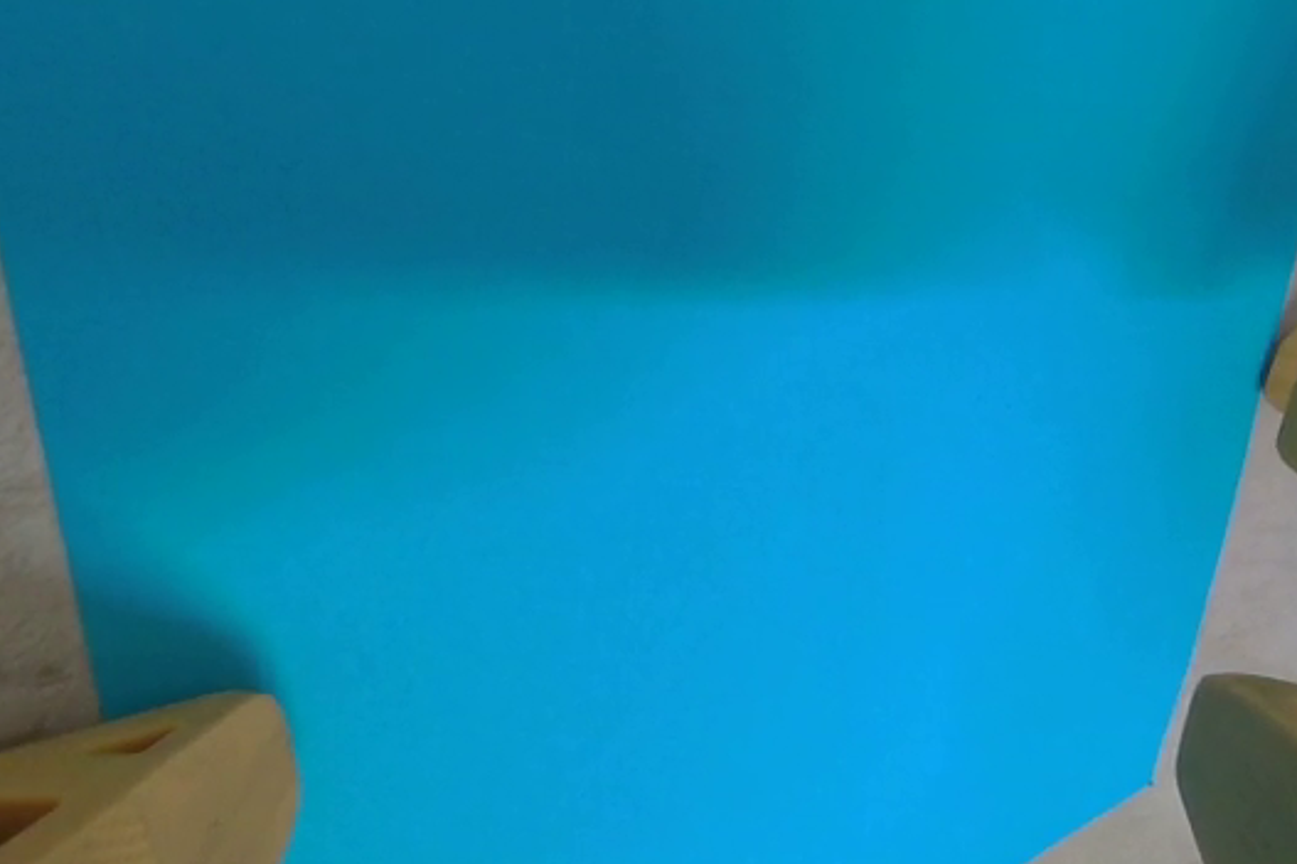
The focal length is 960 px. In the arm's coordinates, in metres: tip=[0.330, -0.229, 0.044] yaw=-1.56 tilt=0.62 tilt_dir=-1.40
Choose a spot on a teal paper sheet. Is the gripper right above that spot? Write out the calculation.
Teal paper sheet: pixel (648, 269)
Where the gripper would land: (595, 593)
Offset right in the picture: about 0.007 m
Offset up in the picture: about 0.039 m
Picture right, in the arm's axes = (cos(yaw), sin(yaw)) = (cos(-1.56), sin(-1.56)) = (0.011, -1.000)
Picture up, in the arm's axes = (-sin(yaw), cos(yaw)) = (1.000, 0.011)
Move = offset right * picture right + offset up * picture up = 0.007 * (0.011, -1.000) + 0.039 * (1.000, 0.011) = (0.039, -0.007) m
Goal = tip + move = (0.330, -0.229) + (0.039, -0.007) = (0.369, -0.236) m
Distance to move = sqrt(0.039^2 + (-0.007)^2) = 0.040 m
Lined up (within 0.02 m)? 0.040 >= 0.02, so no
